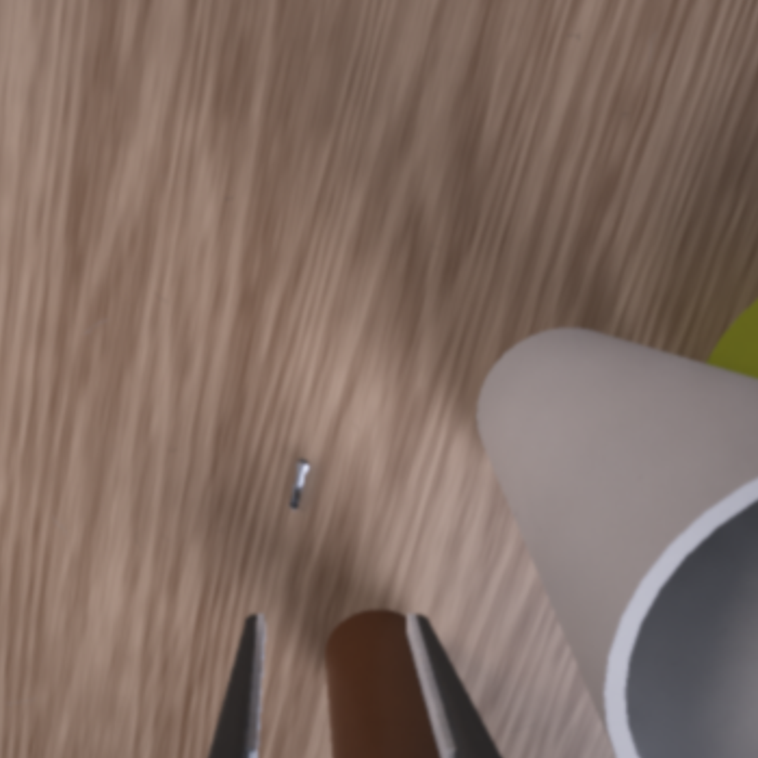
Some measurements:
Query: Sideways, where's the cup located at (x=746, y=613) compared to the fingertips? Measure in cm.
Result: About 9.1 cm to the right, I think.
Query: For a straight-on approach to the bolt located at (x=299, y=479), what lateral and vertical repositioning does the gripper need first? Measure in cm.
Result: About 0.7 cm to the left and 0.7 cm up.
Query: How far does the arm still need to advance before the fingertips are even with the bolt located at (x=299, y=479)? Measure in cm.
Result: 5.7 cm forward.
